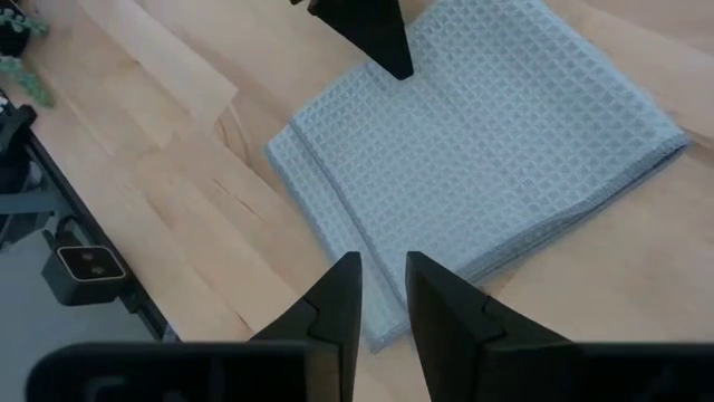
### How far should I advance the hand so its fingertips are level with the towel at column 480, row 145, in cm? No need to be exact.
14cm

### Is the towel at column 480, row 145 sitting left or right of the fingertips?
right

